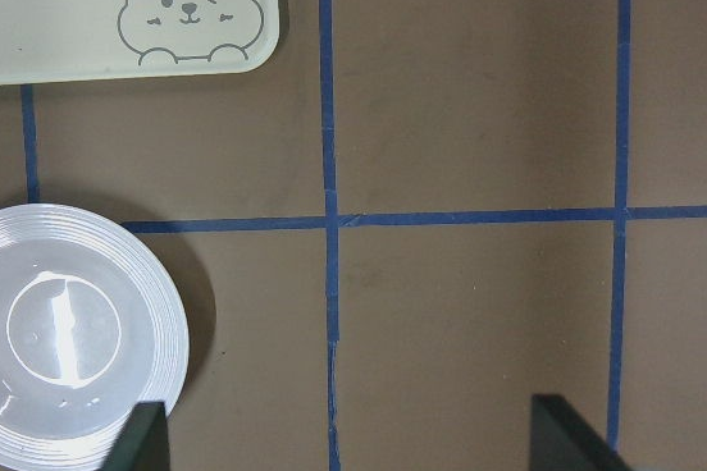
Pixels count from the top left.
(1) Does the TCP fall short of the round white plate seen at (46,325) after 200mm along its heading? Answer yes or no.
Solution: yes
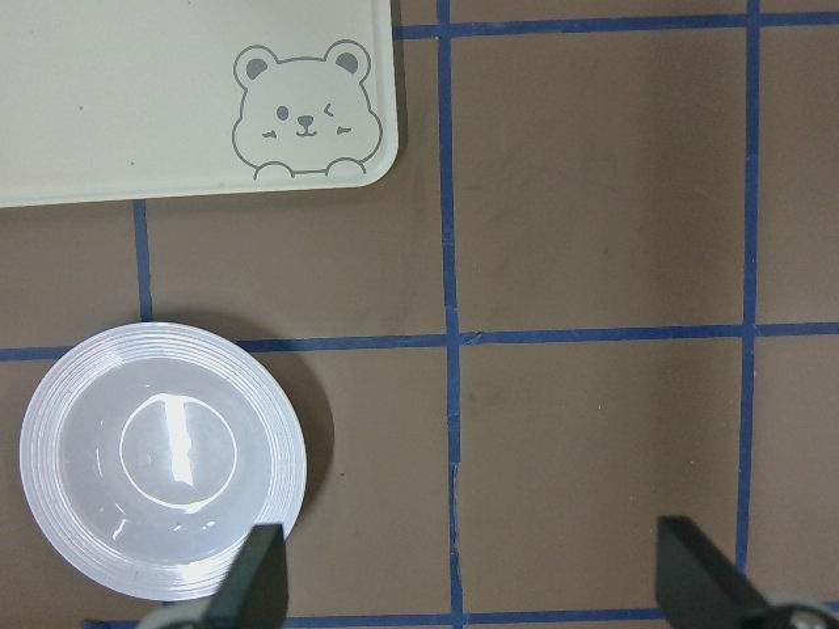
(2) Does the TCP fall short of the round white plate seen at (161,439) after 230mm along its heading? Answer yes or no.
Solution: yes
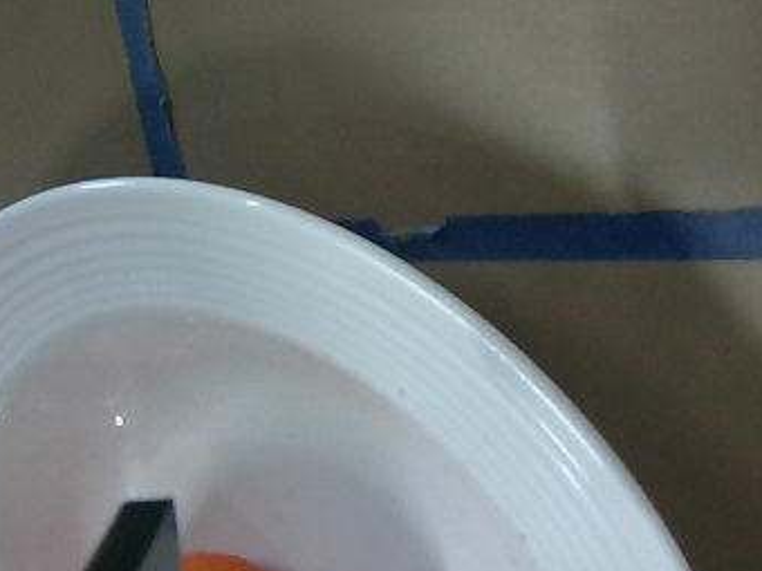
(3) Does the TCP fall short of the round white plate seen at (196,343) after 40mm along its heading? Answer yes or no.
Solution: yes
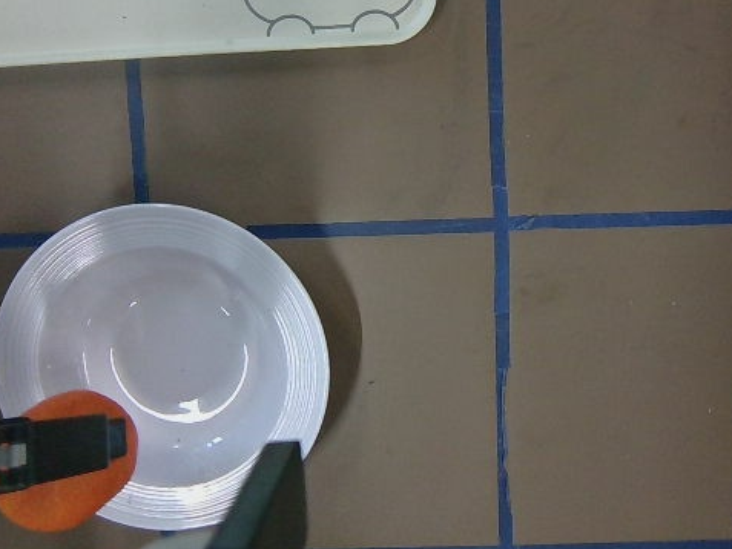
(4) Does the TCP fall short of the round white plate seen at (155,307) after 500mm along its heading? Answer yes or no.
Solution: no
